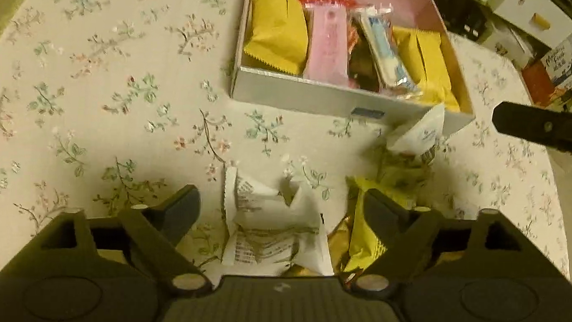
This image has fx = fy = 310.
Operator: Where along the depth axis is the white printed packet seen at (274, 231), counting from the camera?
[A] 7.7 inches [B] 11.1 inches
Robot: [A]
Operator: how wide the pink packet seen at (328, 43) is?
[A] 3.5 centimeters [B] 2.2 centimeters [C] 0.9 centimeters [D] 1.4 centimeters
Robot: [A]
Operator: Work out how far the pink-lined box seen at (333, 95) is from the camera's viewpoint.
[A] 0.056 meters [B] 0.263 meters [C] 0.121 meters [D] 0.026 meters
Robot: [B]
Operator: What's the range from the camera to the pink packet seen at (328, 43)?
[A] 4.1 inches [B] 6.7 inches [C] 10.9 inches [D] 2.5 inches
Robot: [C]
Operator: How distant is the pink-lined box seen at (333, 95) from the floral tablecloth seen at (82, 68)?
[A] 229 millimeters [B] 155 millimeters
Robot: [A]
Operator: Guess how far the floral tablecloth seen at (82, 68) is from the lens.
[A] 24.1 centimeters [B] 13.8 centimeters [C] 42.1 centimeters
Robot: [A]
